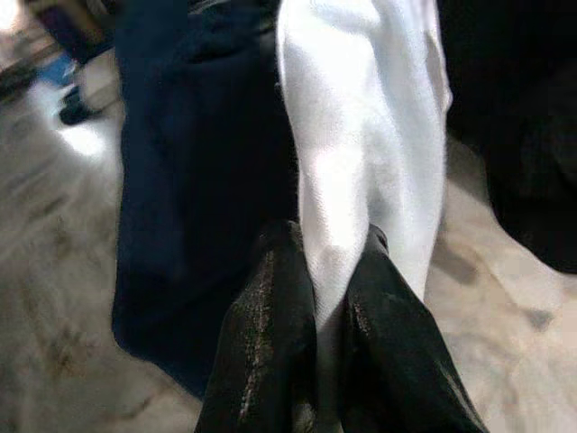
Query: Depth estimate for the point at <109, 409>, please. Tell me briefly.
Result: 88.6cm from the camera.
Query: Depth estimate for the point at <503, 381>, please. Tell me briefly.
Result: 71.6cm from the camera.
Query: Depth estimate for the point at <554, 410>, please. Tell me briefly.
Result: 66.9cm from the camera.
